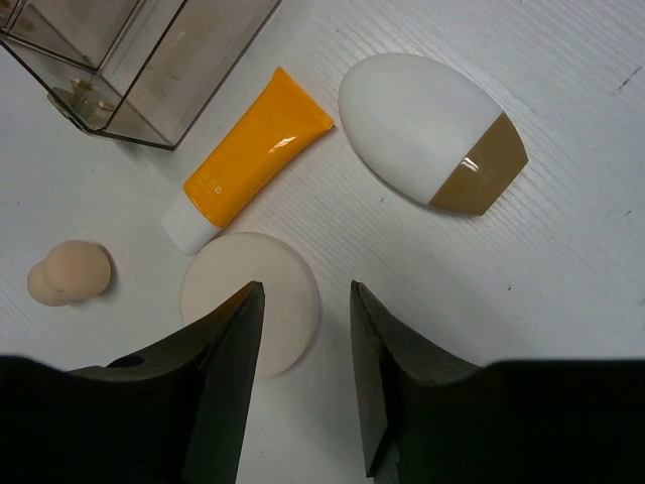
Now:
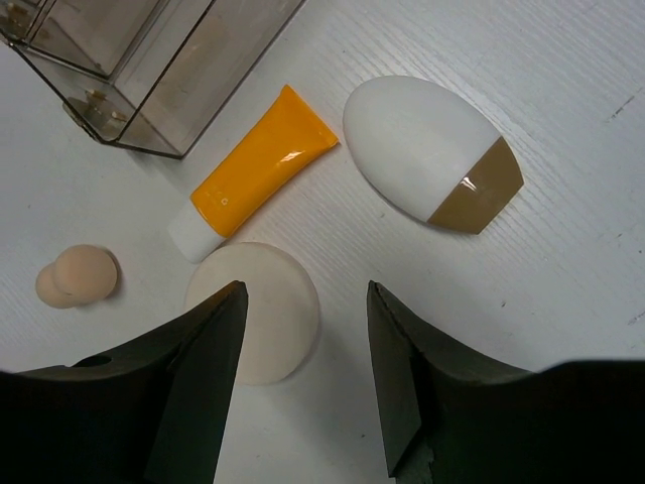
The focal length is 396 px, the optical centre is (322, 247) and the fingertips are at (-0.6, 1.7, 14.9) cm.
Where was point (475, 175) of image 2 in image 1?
[476, 155]
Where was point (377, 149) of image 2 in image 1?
[374, 130]
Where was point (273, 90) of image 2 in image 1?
[265, 74]
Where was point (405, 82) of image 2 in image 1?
[402, 59]
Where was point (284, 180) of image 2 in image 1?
[279, 167]
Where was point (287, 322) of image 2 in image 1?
[286, 313]
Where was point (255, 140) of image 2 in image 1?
[248, 126]
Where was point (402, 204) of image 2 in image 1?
[402, 187]
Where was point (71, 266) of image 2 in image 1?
[62, 263]
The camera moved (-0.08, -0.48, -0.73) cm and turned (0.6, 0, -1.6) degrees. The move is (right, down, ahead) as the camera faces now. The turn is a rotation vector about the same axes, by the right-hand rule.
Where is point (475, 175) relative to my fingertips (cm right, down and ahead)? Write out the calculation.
In image 1: (476, 155)
Lens distortion: small, but there's too little parallax to triangulate reliably
Depth by eye ≈ 18.9 cm
Right of the camera = (x - centre x) × depth / focal length = (475 - 322) × 18.9 / 396 = 7.3 cm
Down from the camera = (y - centre y) × depth / focal length = (175 - 247) × 18.9 / 396 = -3.4 cm
Offset = (right, down, depth) - fingertips = (7.3, -3.4, 18.9) - (-0.6, 1.7, 14.9) = (7.9, -5.1, 4.0) cm
If I closed now, would that point be between the fingertips? no
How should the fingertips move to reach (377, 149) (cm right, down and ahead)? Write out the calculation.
In image 1: (374, 130)
Lens distortion: small, but there's too little parallax to triangulate reliably
Depth by eye ≈ 20.6 cm
Right of the camera = (x - centre x) × depth / focal length = (377 - 322) × 20.6 / 396 = 2.9 cm
Down from the camera = (y - centre y) × depth / focal length = (149 - 247) × 20.6 / 396 = -5.1 cm
Offset = (right, down, depth) - fingertips = (2.9, -5.1, 20.6) - (-0.6, 1.7, 14.9) = (3.5, -6.8, 5.7) cm
If I closed now, would that point be between the fingertips? no
